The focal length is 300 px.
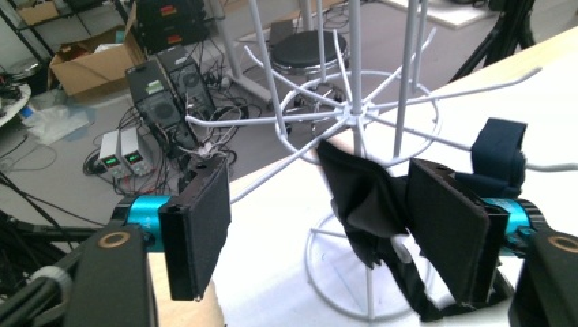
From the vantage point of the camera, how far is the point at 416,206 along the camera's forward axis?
103 mm

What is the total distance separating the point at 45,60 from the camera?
2273 millimetres

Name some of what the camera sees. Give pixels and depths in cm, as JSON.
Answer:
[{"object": "strap", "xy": [361, 205], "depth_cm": 13.9}]

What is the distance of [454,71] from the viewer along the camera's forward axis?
165.7 cm

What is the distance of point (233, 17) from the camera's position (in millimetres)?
1617

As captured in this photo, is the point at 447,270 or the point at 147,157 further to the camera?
the point at 147,157

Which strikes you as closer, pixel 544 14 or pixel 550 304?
pixel 550 304

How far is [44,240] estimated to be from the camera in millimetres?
956

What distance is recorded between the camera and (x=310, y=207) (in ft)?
1.285

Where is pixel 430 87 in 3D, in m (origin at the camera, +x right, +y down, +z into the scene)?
(0.764, -0.411, 1.599)

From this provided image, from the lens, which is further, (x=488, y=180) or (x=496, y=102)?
(x=496, y=102)

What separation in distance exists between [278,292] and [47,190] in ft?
5.942

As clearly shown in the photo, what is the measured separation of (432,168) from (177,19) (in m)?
2.711

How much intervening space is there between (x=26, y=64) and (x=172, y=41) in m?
1.084

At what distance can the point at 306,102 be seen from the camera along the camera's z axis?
147.1cm

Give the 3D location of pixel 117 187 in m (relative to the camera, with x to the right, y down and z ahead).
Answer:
(-0.850, 0.119, 1.461)

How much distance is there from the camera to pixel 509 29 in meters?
1.240

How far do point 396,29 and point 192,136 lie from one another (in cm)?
159.9
